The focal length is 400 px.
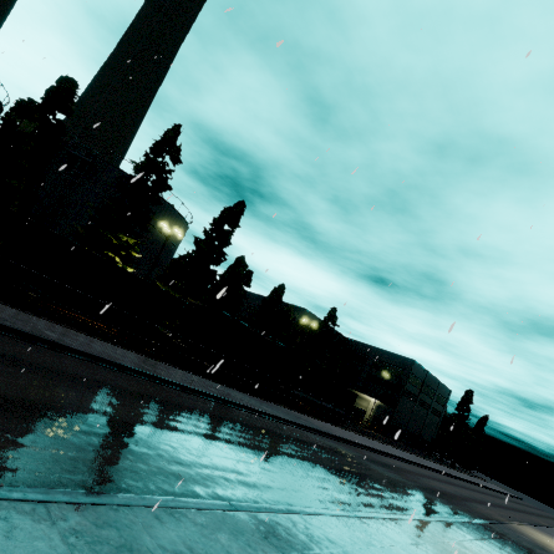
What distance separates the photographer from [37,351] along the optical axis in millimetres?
14120

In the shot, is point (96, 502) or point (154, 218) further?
point (154, 218)

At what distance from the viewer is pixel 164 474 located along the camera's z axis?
8453 millimetres

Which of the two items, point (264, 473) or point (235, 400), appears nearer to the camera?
point (264, 473)

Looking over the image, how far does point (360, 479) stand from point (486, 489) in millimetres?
54977

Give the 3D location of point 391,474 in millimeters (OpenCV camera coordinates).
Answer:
(7619, 13257, 26179)

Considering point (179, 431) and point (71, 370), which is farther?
point (71, 370)

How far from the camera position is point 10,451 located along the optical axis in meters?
6.43

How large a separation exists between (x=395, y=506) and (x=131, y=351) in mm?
17305

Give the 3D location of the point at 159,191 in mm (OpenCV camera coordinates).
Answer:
(-10786, -7786, 36846)

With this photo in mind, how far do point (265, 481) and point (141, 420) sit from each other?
4.10m

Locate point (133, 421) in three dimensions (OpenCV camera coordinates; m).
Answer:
(-4.10, 4.17, 11.23)

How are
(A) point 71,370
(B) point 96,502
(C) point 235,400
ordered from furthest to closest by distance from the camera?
(C) point 235,400 → (A) point 71,370 → (B) point 96,502

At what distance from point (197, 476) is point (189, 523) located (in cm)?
318

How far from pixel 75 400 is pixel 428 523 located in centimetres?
1348

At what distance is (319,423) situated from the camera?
35.5m

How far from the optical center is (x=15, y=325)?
1541 cm

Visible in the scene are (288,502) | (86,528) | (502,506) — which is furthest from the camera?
(502,506)

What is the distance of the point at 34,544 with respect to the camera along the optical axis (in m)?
4.18

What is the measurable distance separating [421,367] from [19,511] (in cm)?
8136

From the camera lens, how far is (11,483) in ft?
18.3

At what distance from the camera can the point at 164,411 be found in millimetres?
14162

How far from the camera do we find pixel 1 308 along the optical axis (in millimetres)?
17855
